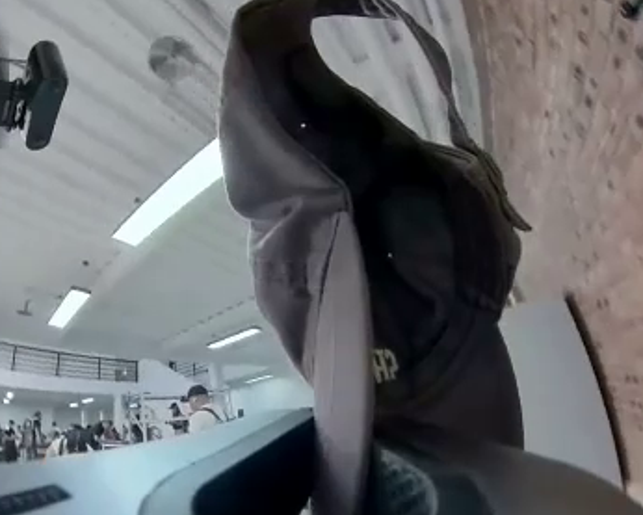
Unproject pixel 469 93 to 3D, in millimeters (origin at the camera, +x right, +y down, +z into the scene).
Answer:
(860, -962, 1401)

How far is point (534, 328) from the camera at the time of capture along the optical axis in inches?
48.38

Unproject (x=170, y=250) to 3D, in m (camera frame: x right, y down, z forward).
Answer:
(-1.464, -0.076, 2.532)

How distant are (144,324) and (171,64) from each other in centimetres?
395.5

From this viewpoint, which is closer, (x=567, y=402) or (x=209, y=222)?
(x=567, y=402)

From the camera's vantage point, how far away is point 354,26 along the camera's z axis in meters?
1.284

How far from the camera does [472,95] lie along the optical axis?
142.0 cm

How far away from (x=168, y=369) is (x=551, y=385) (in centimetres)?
596.3

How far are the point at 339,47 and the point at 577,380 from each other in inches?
85.26

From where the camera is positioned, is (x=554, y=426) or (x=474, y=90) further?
(x=474, y=90)

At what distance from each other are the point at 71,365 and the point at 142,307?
3135 millimetres

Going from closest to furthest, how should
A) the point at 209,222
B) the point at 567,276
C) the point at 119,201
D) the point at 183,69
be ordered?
the point at 183,69
the point at 567,276
the point at 119,201
the point at 209,222

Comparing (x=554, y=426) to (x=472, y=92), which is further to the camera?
(x=472, y=92)

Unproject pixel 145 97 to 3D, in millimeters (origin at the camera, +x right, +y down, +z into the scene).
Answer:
(-1012, -926, 1347)

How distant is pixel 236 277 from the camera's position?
326.3cm

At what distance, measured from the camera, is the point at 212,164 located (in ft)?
4.719

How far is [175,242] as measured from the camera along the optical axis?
2.473 metres

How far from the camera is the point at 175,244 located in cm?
248.6

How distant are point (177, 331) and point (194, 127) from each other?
366.1 centimetres

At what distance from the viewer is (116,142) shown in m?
1.513

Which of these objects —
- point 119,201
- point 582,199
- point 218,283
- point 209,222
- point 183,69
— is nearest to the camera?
point 582,199

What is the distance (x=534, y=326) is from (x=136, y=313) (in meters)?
4.267

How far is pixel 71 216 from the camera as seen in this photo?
6.120 feet
